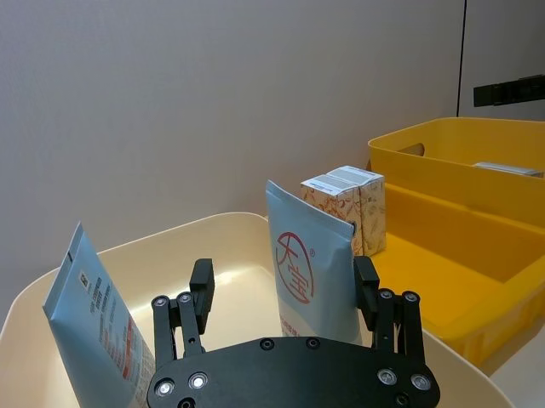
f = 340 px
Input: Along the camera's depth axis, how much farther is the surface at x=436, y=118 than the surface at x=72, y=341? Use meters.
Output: 0.419 meters
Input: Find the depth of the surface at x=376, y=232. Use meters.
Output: 0.399 meters
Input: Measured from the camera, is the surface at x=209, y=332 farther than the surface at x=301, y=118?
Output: No
